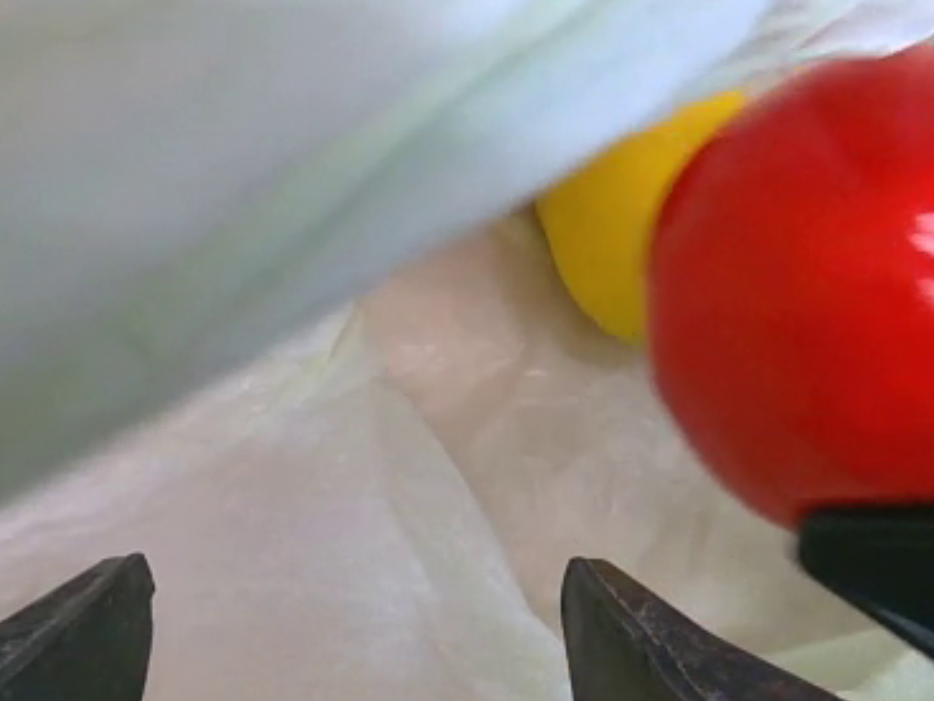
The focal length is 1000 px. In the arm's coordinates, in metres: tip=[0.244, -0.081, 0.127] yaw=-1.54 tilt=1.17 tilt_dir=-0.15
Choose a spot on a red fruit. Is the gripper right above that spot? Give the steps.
Red fruit: at (909, 280)
Where the gripper would land: (195, 637)
Gap right in the picture ≈ 0.055 m
Gap up in the picture ≈ 0.034 m
Picture right, in the arm's axes = (cos(yaw), sin(yaw)) = (cos(-1.54), sin(-1.54)) = (0.031, -1.000)
Picture up, in the arm's axes = (-sin(yaw), cos(yaw)) = (1.000, 0.031)
Move = gap right × picture right + gap up × picture up = 0.055 × (0.031, -1.000) + 0.034 × (1.000, 0.031) = (0.036, -0.054) m
Target = tip + move = (0.244, -0.081) + (0.036, -0.054) = (0.280, -0.135) m
Distance to move = √(0.036² + (-0.054)²) = 0.065 m
Lined up (within 0.02 m)? 0.065 ≥ 0.02, so no
